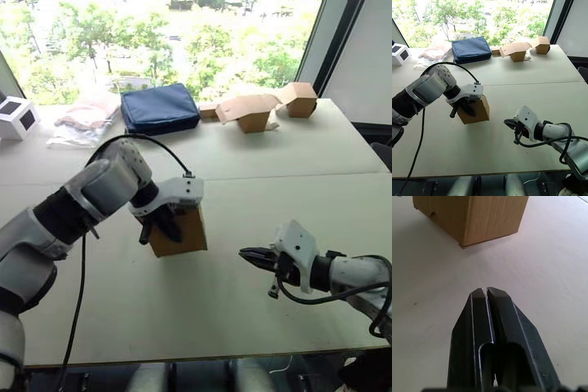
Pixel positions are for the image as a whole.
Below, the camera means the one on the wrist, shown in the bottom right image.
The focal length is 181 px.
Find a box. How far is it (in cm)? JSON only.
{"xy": [476, 204], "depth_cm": 14.7}
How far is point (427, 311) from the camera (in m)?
0.14
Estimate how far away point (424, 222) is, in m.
0.20
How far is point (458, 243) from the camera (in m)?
0.18
